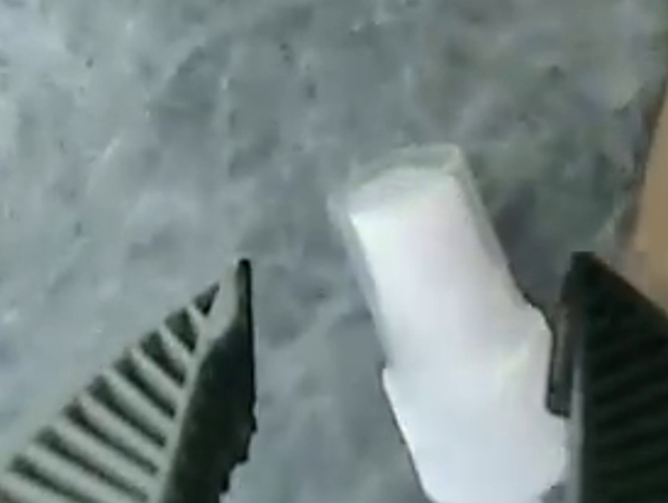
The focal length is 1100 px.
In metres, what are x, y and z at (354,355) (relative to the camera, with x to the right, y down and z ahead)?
(0.003, 0.014, 0.146)

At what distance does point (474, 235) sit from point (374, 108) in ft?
0.069

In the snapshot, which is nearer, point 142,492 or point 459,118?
point 142,492

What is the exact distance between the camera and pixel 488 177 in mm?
141

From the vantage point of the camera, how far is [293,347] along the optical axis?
145 mm

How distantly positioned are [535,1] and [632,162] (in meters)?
0.024

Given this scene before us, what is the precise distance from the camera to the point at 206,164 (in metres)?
0.140

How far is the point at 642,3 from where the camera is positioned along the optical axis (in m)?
0.136

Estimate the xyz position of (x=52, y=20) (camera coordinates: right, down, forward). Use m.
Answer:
(-0.035, -0.028, 0.135)

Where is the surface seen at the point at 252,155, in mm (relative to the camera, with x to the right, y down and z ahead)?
(-10, -12, 139)

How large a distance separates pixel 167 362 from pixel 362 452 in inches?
1.69

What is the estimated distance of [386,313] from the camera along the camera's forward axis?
133 millimetres

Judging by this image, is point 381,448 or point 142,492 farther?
point 381,448

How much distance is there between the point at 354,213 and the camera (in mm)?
132

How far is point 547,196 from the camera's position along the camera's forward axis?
14.1 centimetres

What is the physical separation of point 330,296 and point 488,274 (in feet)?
0.074

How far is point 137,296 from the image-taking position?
143 mm

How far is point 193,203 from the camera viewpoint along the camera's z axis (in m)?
0.141

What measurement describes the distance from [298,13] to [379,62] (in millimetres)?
12

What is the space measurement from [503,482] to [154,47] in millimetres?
68

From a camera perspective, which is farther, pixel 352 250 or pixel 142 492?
pixel 352 250
